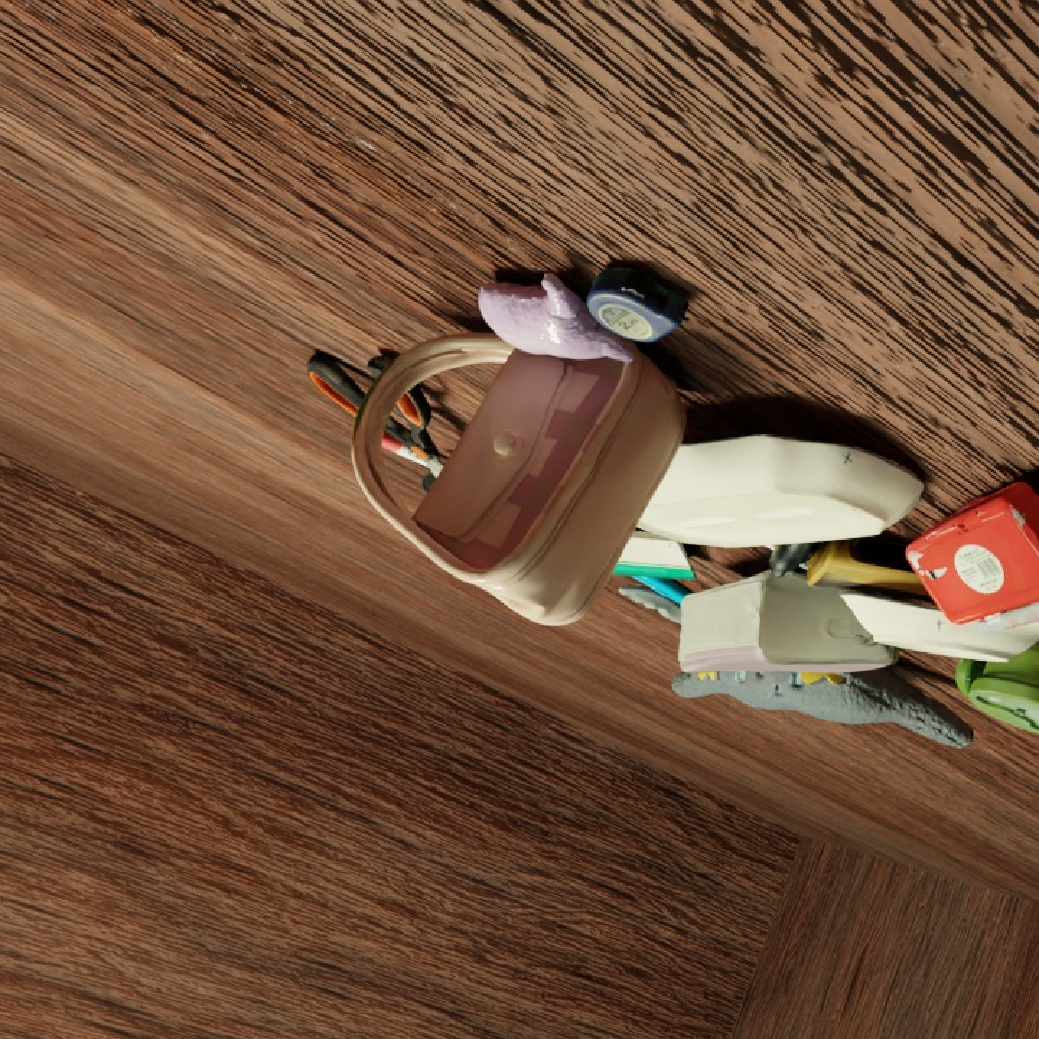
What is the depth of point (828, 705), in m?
1.396
